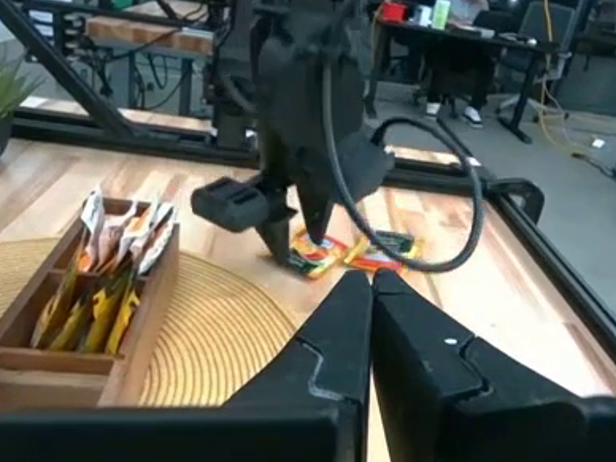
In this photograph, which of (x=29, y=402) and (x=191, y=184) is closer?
(x=29, y=402)

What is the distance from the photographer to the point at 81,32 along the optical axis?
166.9cm

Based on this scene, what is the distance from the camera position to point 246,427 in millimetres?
36

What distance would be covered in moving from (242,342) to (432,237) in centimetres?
28.9

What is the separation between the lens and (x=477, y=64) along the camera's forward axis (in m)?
4.501

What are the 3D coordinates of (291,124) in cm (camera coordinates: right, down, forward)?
(-1.0, -6.7, 32.5)

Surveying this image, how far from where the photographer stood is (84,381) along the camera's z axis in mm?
286

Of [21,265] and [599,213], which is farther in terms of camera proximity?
[599,213]

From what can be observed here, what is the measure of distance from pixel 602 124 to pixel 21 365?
5556 millimetres

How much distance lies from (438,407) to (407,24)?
14.826ft

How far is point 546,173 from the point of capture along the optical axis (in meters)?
3.717

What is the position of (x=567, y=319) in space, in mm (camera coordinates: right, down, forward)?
(243, 83, 474)

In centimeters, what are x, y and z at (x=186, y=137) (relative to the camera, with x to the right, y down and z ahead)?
(-16.5, -12.8, 70.6)

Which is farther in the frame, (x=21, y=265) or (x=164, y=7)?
(x=164, y=7)

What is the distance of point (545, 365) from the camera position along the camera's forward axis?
408 mm

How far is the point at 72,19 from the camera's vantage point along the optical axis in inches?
66.29

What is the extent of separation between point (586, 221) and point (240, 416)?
340.7 cm

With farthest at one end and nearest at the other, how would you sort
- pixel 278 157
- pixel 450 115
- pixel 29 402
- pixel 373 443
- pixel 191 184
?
1. pixel 450 115
2. pixel 191 184
3. pixel 278 157
4. pixel 373 443
5. pixel 29 402

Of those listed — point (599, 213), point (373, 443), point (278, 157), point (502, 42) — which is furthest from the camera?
point (502, 42)

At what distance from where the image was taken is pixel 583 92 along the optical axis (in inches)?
187.47

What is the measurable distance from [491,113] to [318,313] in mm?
5332

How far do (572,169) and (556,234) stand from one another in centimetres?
140.7

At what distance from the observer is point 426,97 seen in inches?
184.80
